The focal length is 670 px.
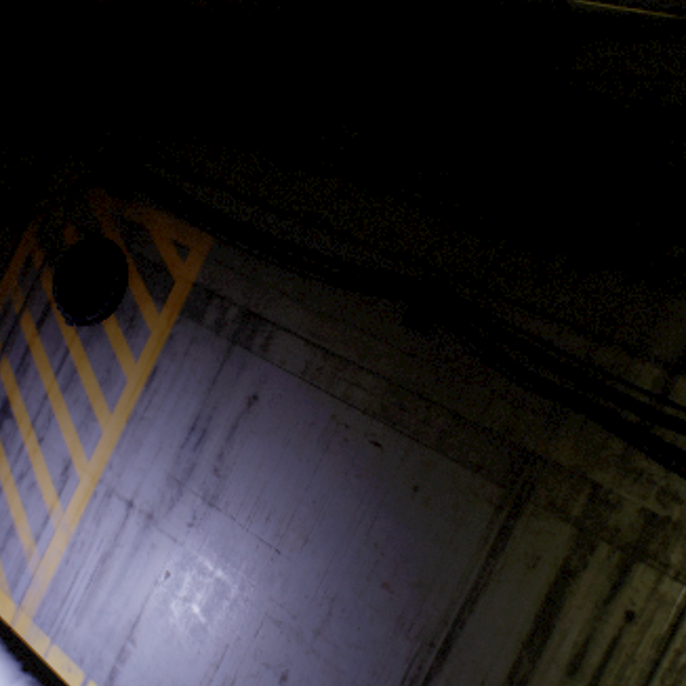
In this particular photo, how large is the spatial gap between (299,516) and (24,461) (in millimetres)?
2720

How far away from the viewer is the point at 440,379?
4.84m

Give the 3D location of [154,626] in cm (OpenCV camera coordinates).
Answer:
(-151, 221, 522)

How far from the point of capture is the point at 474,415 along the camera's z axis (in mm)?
4746

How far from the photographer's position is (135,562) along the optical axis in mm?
5348

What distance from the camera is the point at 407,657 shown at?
183 inches

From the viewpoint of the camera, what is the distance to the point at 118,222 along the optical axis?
5892mm

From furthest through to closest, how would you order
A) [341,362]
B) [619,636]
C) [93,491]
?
[93,491] > [341,362] > [619,636]

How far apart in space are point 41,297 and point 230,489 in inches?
106

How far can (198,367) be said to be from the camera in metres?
5.43

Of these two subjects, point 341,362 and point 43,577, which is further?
point 43,577

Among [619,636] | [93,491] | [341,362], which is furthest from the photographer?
[93,491]

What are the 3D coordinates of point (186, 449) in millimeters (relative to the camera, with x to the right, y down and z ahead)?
(-1301, 856, 5353)

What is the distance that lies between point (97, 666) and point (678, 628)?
161 inches

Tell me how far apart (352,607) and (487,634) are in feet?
2.84

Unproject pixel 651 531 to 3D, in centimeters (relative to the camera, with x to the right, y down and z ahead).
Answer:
(173, 108, 437)

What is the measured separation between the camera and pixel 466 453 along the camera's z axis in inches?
186

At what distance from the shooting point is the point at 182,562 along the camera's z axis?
523cm

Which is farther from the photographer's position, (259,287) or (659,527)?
(259,287)

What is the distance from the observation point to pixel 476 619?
15.0 ft

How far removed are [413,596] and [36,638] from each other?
3.27 meters

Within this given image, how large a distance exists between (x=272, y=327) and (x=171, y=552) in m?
1.95
